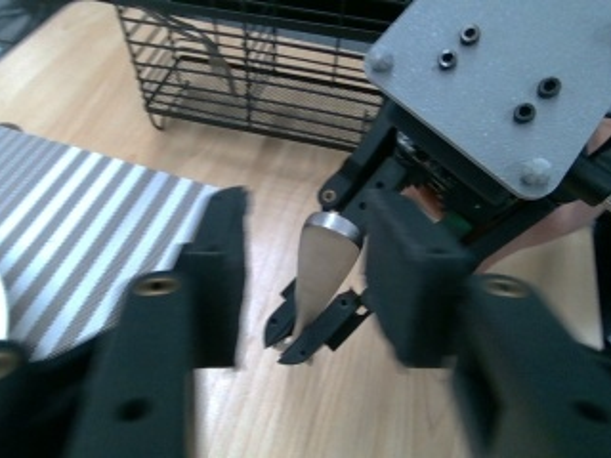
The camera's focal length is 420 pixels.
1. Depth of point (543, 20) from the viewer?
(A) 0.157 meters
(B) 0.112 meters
(B) 0.112 meters
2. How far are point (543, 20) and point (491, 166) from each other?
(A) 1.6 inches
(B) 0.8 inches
(A) 1.6 inches
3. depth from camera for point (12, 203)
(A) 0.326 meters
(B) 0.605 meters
(A) 0.326 meters
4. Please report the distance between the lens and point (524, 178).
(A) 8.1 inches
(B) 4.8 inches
(B) 4.8 inches
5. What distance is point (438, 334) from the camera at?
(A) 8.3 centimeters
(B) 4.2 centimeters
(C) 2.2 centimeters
(A) 8.3 centimeters
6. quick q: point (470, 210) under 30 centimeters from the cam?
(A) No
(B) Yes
(B) Yes
